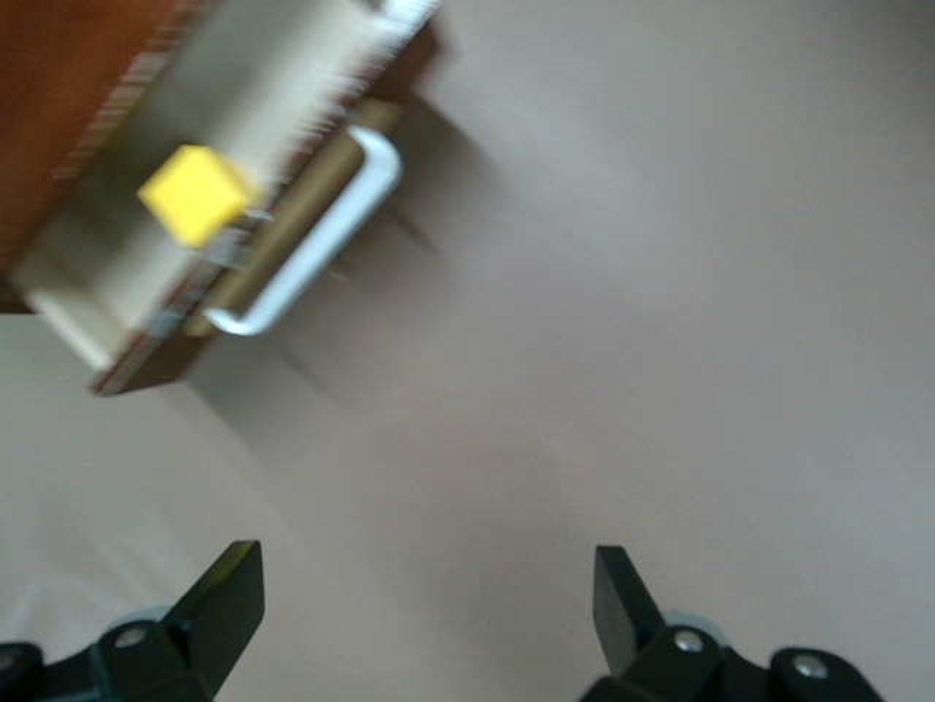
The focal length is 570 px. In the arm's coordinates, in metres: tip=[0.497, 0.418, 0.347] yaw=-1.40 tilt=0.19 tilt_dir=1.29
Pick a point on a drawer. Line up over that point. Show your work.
Drawer: pixel (278, 242)
Spot straight below the gripper: (521, 405)
Gap right in the image ≈ -0.147 m
Gap up in the image ≈ 0.128 m
Image right, in the arm's axes = (cos(yaw), sin(yaw)) = (cos(-1.40), sin(-1.40)) = (0.170, -0.985)
Image up, in the arm's axes = (-sin(yaw), cos(yaw)) = (0.985, 0.170)
Move = gap right × image right + gap up × image up = -0.147 × (0.170, -0.985) + 0.128 × (0.985, 0.170) = (0.101, 0.167) m
Goal = tip + move = (0.497, 0.418) + (0.101, 0.167) = (0.598, 0.585) m
Length of the move = √(0.101² + 0.167²) = 0.195 m
Already lined up (within 0.02 m)? 0.195 ≥ 0.02, so no
